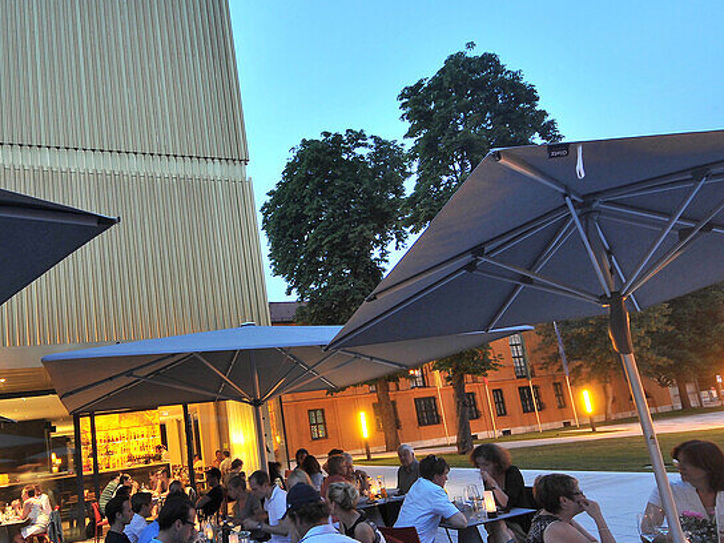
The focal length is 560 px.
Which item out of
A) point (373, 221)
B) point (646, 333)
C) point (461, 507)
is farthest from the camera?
point (646, 333)

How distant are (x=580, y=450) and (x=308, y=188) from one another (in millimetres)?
13099

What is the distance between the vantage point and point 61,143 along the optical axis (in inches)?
478

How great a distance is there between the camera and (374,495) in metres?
7.14

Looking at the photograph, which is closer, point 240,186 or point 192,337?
point 192,337

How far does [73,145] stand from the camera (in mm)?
12252

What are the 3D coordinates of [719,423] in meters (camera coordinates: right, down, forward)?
(14.47, 6.58, 25.71)

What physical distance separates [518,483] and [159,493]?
748 centimetres

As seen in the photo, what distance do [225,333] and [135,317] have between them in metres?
6.21

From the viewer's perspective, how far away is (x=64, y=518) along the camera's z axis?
1142 centimetres

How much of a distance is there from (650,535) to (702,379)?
47272mm

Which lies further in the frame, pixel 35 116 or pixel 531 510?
pixel 35 116

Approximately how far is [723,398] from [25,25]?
5485 centimetres

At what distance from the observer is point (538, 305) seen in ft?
19.2

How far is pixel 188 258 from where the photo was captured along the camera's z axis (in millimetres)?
12818

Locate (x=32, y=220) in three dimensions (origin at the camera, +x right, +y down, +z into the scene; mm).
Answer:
(-1367, -215, 2148)

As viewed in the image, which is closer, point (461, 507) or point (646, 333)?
point (461, 507)

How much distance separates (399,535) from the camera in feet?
14.9

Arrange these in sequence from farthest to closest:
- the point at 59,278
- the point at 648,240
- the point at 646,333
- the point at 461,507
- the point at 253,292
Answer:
the point at 646,333
the point at 253,292
the point at 59,278
the point at 461,507
the point at 648,240

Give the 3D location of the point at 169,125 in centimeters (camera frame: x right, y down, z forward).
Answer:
(-479, -351, 1354)

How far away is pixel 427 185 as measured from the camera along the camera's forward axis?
73.7 feet

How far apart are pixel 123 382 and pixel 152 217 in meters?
6.23

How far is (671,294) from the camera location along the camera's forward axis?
5.96m
